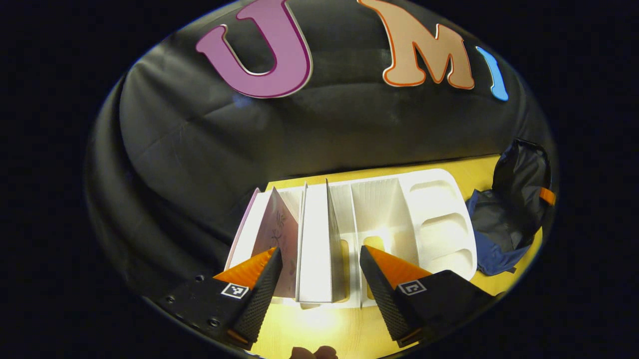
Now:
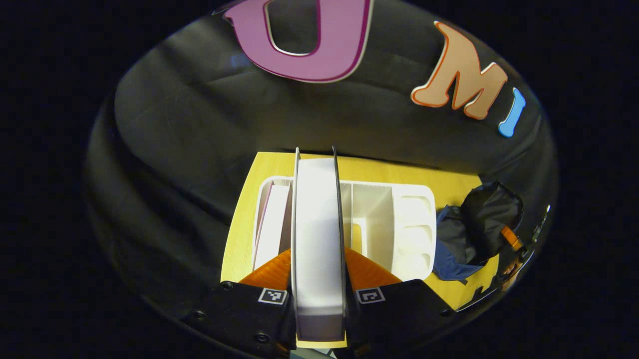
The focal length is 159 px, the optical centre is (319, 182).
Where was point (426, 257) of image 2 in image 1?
[465, 254]
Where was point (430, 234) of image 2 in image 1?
[464, 225]
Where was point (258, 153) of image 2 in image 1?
[269, 183]
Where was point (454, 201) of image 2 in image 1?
[484, 185]
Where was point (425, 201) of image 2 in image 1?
[445, 186]
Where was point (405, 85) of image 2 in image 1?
[375, 72]
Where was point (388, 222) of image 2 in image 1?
[406, 221]
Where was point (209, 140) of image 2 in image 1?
[218, 172]
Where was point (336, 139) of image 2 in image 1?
[338, 153]
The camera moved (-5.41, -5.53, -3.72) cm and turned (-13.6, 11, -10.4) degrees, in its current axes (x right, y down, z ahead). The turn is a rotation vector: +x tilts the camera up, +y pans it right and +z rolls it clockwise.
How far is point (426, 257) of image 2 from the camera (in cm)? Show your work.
In image 1: (465, 254)
Lens distortion: too large to triangulate
Depth by eye ≈ 21.9 cm
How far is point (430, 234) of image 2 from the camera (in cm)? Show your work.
In image 1: (464, 225)
Lens distortion: too large to triangulate
Depth by eye ≈ 23.9 cm
